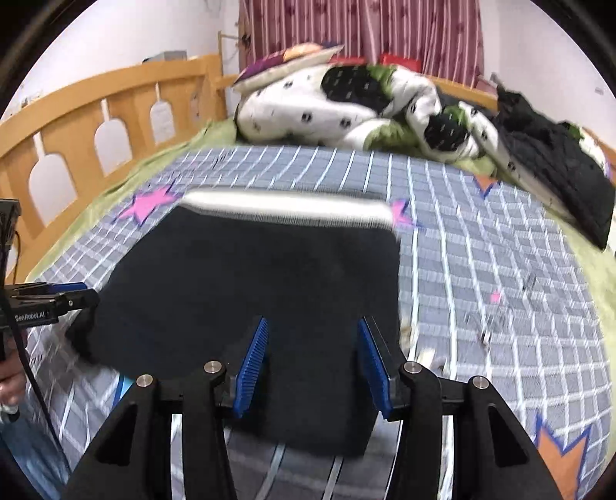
What's the camera depth reading for the spot at <338, 85>? Reply in plain English. About 455 mm from the camera.
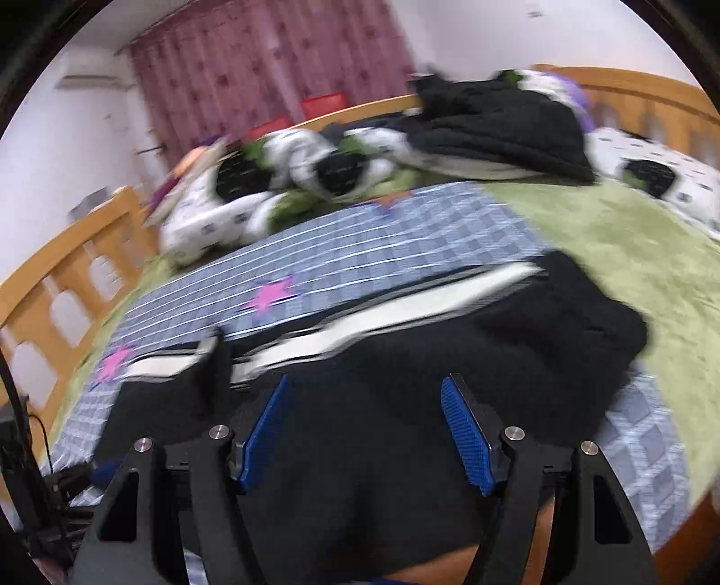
What's the camera depth reading for the spot at <341, 245>? Reply in plain English. About 471 mm from the camera.
